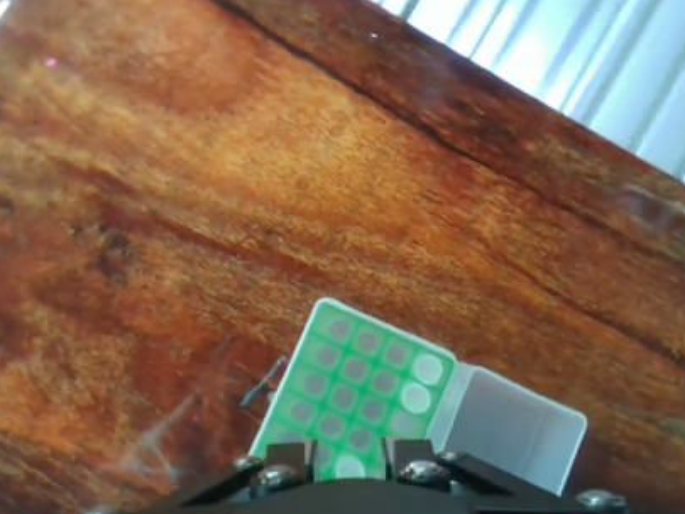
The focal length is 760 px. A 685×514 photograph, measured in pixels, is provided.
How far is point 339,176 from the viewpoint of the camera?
1.866 feet

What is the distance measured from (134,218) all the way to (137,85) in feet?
0.329

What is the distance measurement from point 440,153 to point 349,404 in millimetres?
228

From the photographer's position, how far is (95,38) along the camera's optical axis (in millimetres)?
576

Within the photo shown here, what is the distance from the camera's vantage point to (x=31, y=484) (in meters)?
0.553

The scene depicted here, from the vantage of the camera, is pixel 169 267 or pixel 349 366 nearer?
pixel 349 366

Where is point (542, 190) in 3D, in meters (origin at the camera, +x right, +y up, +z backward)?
(0.150, 0.050, -0.568)

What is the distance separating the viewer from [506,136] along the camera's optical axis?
571mm

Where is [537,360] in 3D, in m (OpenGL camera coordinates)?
(0.143, -0.076, -0.559)

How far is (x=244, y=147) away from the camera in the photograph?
1.871 ft

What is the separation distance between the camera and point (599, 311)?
1.843ft

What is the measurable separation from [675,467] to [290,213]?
0.336 m

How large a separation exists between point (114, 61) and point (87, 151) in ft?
0.231

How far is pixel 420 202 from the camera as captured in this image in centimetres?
56.7

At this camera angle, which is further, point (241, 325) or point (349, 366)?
point (241, 325)

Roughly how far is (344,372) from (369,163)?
198 mm

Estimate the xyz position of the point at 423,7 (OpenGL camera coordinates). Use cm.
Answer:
(6.2, 19.0, -57.9)

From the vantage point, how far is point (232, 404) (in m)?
0.557

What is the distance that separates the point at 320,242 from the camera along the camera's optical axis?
565 millimetres

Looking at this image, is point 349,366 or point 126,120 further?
point 126,120

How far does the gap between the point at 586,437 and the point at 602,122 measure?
0.769 feet
